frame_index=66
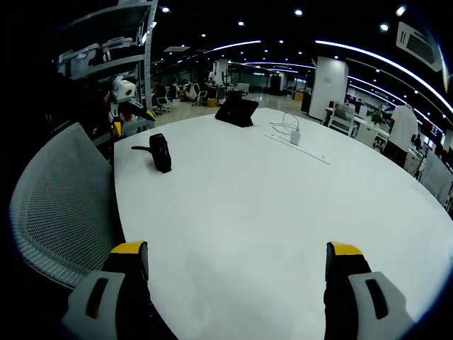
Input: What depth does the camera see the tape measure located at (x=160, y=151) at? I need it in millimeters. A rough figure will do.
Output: 354 mm
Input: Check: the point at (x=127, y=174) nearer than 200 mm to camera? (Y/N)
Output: N
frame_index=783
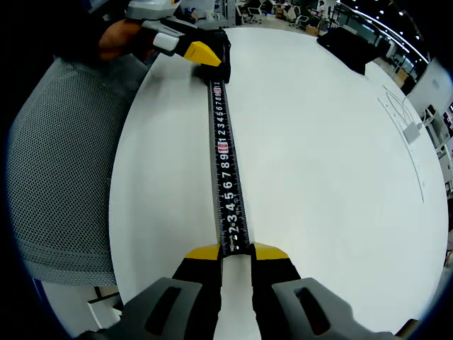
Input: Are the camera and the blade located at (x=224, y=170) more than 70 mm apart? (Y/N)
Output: Y
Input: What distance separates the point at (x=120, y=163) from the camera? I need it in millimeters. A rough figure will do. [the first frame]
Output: 405 mm
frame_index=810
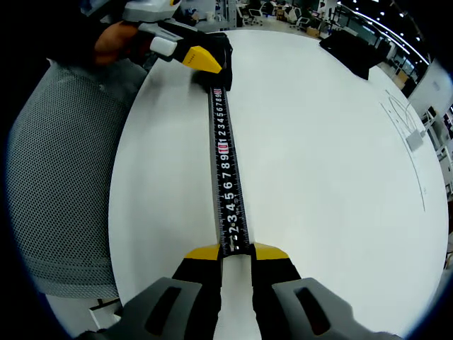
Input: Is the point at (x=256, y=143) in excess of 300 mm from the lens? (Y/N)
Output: N
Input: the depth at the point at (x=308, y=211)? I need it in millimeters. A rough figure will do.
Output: 136 mm
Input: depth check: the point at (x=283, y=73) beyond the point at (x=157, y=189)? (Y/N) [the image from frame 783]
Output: Y
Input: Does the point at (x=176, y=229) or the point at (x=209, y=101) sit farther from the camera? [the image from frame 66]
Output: the point at (x=209, y=101)
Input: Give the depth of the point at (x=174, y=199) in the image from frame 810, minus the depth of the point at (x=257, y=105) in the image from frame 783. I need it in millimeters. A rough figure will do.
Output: -43 mm
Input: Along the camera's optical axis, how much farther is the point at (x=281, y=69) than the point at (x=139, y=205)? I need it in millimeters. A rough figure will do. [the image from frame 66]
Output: 4805 mm
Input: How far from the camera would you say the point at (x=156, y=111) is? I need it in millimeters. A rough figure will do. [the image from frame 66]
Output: 3753 mm
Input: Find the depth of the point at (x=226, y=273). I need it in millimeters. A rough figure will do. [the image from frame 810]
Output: 117 mm
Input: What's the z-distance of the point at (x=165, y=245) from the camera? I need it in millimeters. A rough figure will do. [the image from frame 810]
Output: 127 mm
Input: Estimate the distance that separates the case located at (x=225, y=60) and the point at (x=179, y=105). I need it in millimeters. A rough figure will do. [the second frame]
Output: 93 mm
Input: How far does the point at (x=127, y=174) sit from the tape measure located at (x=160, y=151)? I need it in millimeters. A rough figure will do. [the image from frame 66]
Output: 129 mm
